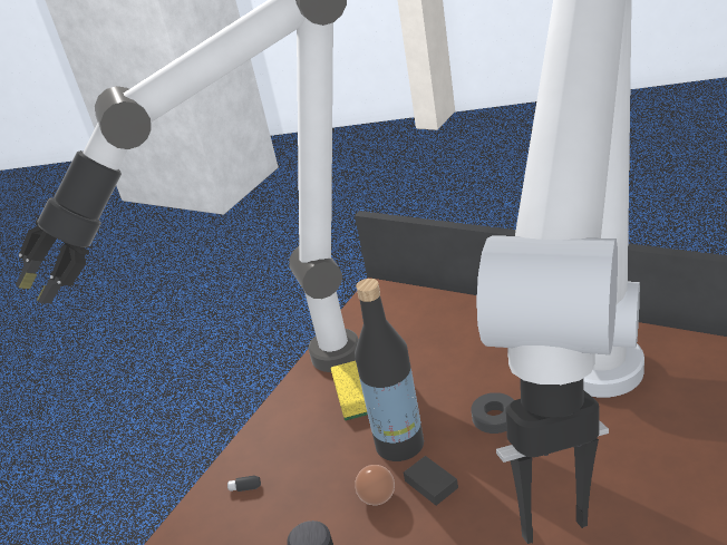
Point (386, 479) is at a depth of 45 in.
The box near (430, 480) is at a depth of 46 in.
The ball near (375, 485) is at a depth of 45 in.
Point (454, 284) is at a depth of 62 in.
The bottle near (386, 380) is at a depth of 45 in.
